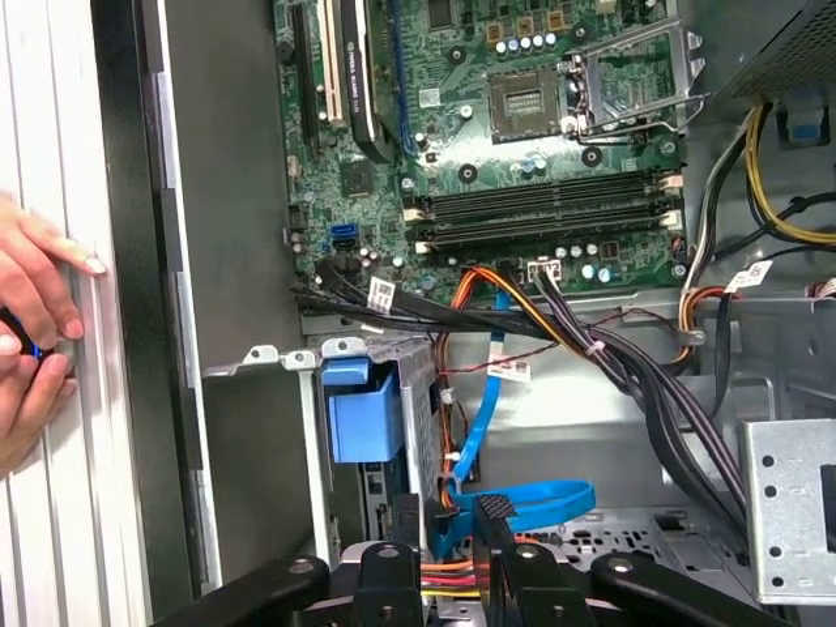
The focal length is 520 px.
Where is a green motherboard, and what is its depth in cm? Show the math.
Position in the image: (472, 170)
Endpoints: (286, 153), (680, 141)
Apparent span = √((680 − 286)² + (153 − 141)²) = 394 px
Actual span ≈ 24.5 cm
Depth = focal length × actual span ÷ apparent span = 520 × 24.5 ÷ 394 = 32.3 cm
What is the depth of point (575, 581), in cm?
11.2
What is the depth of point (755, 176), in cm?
27.0
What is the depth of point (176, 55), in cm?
21.0
